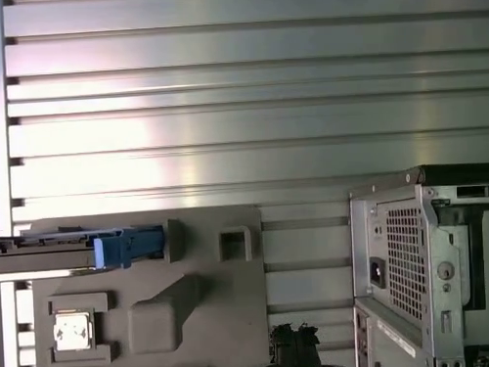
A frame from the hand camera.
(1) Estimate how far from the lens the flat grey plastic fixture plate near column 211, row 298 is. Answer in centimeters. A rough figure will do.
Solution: 36 cm
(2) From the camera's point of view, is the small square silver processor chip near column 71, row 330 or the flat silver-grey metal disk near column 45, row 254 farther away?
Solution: the small square silver processor chip
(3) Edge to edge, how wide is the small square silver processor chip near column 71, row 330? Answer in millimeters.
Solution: 34 mm
